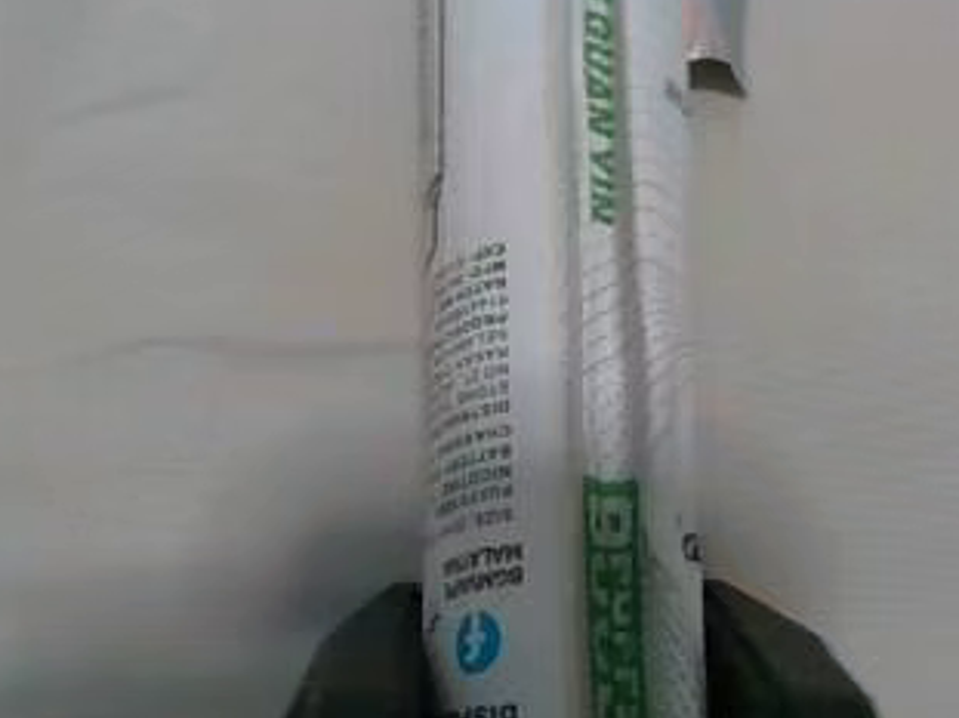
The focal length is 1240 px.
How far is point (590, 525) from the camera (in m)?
0.089
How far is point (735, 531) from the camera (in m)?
0.100
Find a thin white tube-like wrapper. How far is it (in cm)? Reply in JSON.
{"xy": [562, 583], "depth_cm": 8.8}
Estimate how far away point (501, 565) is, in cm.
9.0
